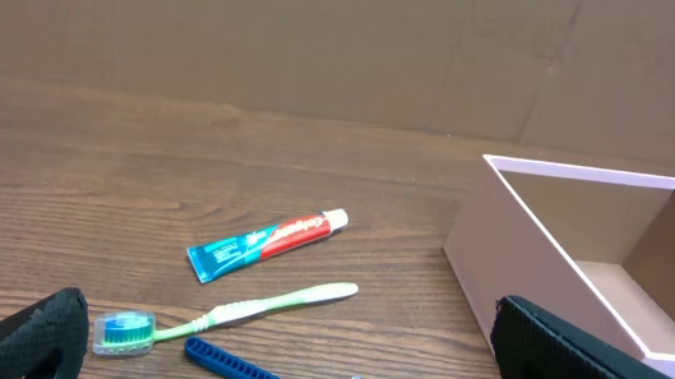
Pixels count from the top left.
Move the jaws to point at the blue razor: how far each way? Give it in m. Use signs: + is right and down.
(-0.027, +0.149)
I'm aiming for the toothpaste tube: left or right from here?
left
Estimate the straight-line distance from the gripper tips to the green toothbrush. Give it in m.
0.207
how far ahead of the gripper tips is the toothpaste tube along its axis
Give it in m.
0.208
Along the direction of approach, how far does the blue razor lie ahead of the tips? Give it in m.
0.097
